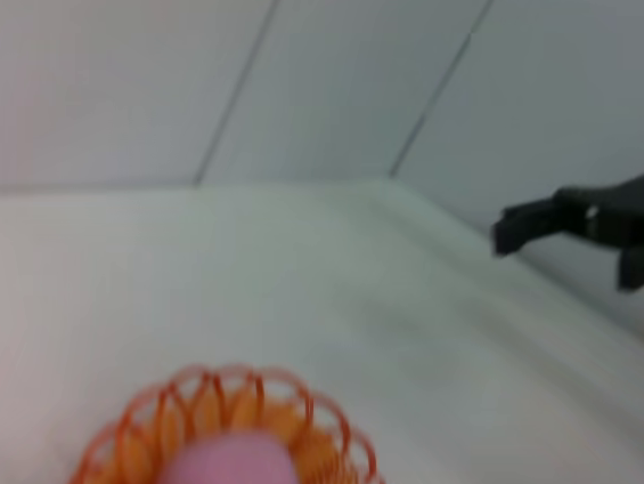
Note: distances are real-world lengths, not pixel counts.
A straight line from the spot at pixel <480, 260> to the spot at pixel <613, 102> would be 9.5 inches long.
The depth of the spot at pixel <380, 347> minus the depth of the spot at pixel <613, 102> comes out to -10.3 inches.
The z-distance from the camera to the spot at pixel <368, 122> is 32.0 inches.
